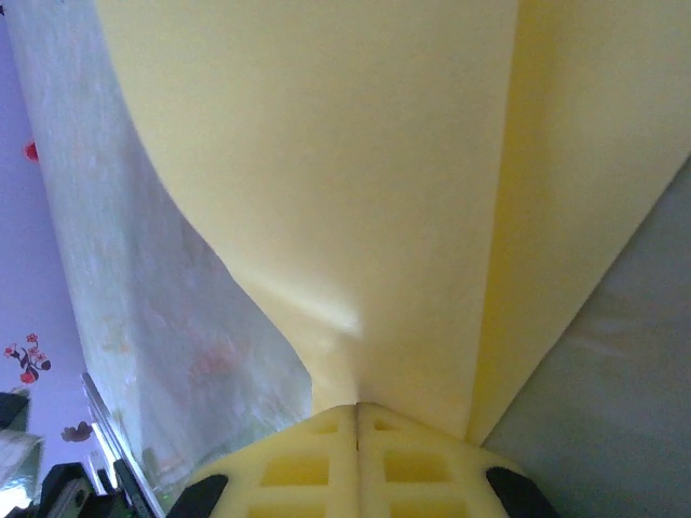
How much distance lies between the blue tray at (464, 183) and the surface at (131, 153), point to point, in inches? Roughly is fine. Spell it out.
No blue tray in view.

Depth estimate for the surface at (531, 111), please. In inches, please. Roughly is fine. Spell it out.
Two inches.

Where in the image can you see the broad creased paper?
(356, 183)

